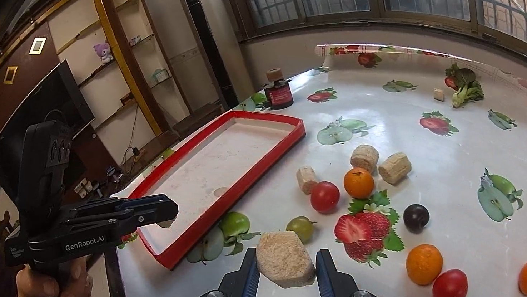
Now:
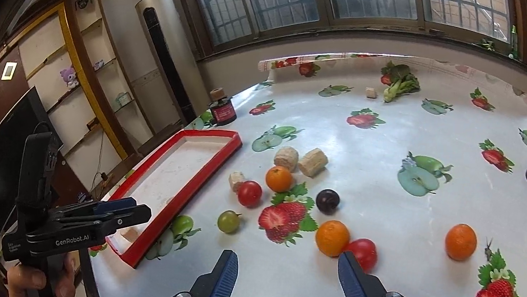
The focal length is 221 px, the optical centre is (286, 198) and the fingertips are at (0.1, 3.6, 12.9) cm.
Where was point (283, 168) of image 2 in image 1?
[364, 171]
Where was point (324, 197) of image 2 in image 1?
[415, 214]
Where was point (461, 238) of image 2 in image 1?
out of view
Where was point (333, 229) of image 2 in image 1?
[431, 256]
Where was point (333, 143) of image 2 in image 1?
[409, 147]
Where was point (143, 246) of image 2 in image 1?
[184, 245]
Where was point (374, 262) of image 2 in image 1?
[464, 296]
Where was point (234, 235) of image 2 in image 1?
[305, 246]
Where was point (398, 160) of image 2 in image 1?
[476, 177]
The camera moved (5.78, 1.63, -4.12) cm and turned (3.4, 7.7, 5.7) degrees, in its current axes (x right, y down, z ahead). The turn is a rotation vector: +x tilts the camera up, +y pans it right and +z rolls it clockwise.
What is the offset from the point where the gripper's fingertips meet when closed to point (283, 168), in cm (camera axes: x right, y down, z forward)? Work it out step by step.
Match in image 1: (364, 171)
Lens distortion: too large to triangulate
Depth by eye ≈ 28.6 cm
Right of the camera = (x - centre x) · depth / focal length = (283 - 286) · 28.6 / 221 = -0.4 cm
Down from the camera = (y - centre y) · depth / focal length = (168 - 198) · 28.6 / 221 = -3.9 cm
Offset = (right, down, depth) - fingertips = (-0.4, -3.9, 28.6) - (0.1, 3.6, 12.9) = (-0.5, -7.5, 15.7) cm
Between the fingers? no
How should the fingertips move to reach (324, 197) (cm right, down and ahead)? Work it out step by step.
Match in image 1: (415, 214)
Lens distortion: too large to triangulate
Depth by eye ≈ 24.1 cm
Right of the camera = (x - centre x) · depth / focal length = (324 - 286) · 24.1 / 221 = 4.1 cm
Down from the camera = (y - centre y) · depth / focal length = (197 - 198) · 24.1 / 221 = -0.1 cm
Offset = (right, down, depth) - fingertips = (4.1, -0.1, 24.1) - (0.1, 3.6, 12.9) = (4.0, -3.7, 11.2) cm
Between the fingers? no
